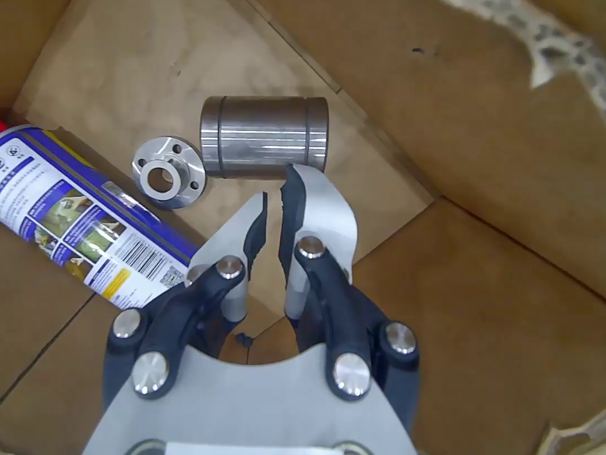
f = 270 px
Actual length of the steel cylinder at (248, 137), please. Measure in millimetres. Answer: Roughly 67 millimetres.
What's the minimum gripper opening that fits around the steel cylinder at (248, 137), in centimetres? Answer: Roughly 4.4 centimetres.
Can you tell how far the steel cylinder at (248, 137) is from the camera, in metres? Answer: Roughly 0.138 metres.
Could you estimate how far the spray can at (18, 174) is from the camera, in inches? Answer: Roughly 5.9 inches.
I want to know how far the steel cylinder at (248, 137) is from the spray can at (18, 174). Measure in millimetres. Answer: Roughly 138 millimetres.
